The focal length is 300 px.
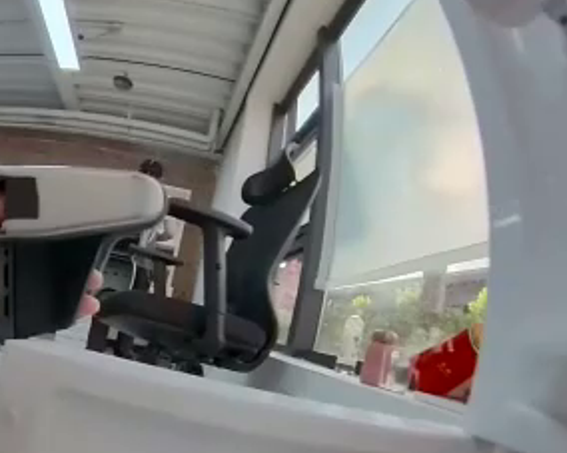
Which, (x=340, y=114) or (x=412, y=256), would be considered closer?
(x=412, y=256)

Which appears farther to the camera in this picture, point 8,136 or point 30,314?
point 8,136

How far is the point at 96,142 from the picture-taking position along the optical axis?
336.9 centimetres

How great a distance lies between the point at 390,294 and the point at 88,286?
47.78 inches

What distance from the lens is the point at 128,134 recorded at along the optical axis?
3.375 m

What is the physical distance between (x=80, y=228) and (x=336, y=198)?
5.615ft

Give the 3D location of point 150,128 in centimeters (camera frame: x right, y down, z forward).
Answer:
(-139.8, -118.1, 329.8)

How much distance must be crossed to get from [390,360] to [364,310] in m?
0.610

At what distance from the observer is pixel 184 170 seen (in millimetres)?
3677

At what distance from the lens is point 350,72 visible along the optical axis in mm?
1967

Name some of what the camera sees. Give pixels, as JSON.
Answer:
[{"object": "door", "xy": [230, 424]}]

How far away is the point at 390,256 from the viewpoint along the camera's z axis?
1.260 m

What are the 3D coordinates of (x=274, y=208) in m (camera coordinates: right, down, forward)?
(-0.033, -0.068, 1.212)

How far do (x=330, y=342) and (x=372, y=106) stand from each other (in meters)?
1.166

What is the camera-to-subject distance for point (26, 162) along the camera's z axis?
2.951 metres

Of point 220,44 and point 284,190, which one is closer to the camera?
point 284,190

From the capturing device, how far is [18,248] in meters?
0.118

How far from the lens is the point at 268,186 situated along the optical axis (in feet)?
4.276
